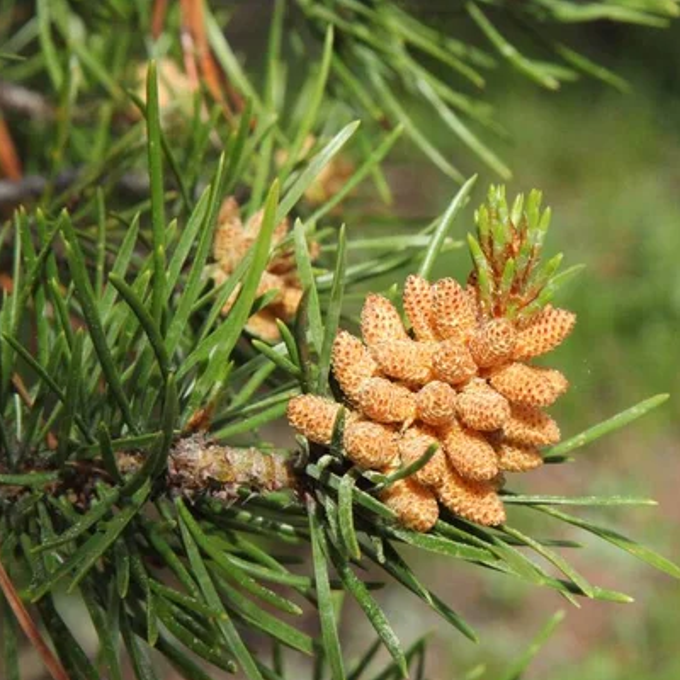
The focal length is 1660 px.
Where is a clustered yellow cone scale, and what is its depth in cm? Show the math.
Pixel: (453, 379)
Endpoints: (385, 502), (538, 196)
Apparent size = √((538 − 385)² + (502 − 196)²) = 342 px
Physical size ≈ 4.4 cm
Depth = focal length × physical size / apparent size = 1660 × 4.4 / 342 = 21.4 cm
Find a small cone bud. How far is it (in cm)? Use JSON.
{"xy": [529, 385], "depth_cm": 21.3}
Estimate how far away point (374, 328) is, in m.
0.216
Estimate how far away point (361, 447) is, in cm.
21.0
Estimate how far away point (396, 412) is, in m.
0.214
